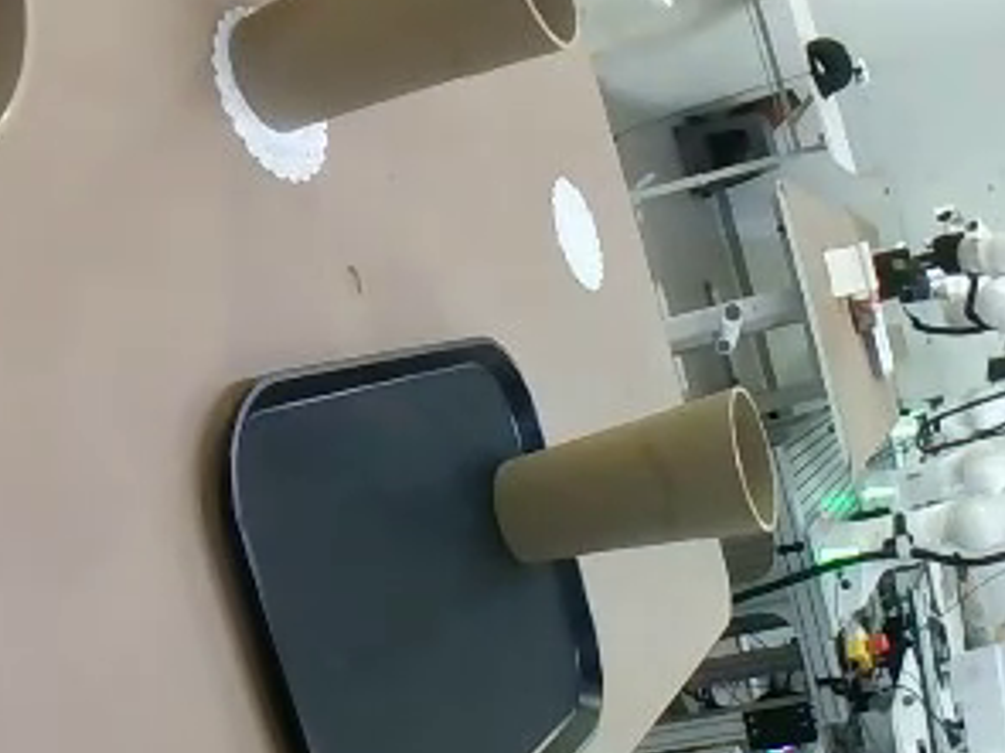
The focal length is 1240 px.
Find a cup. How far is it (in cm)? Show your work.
Location: (683, 471)
Opposite edges: (620, 429), (649, 544)
Size in pixels = sqrt((649 - 620)^2 + (544 - 429)^2) = 119 px
Physical size ≈ 6.9 cm
Distance from the camera = focal length * physical size / size in pixels = 1240 * 6.9 / 119 = 71.9 cm
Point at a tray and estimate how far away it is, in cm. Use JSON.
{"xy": [434, 659], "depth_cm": 64.4}
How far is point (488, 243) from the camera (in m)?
0.819
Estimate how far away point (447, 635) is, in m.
0.660
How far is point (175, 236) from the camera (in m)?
0.502
